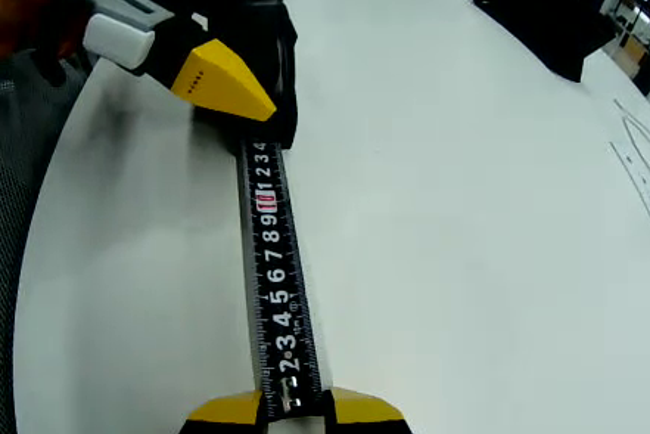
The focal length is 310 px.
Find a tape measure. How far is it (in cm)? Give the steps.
Pixel: (282, 332)
Edges: (250, 282), (301, 274)
Span in pixels = √((301 − 250)² + (282 − 274)²) = 52 px
Real span ≈ 2.2 cm
Depth = focal length × real span / span in pixels = 310 × 2.2 / 52 = 13.1 cm
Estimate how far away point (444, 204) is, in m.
0.166
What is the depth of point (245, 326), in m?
0.140
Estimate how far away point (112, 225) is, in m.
0.166
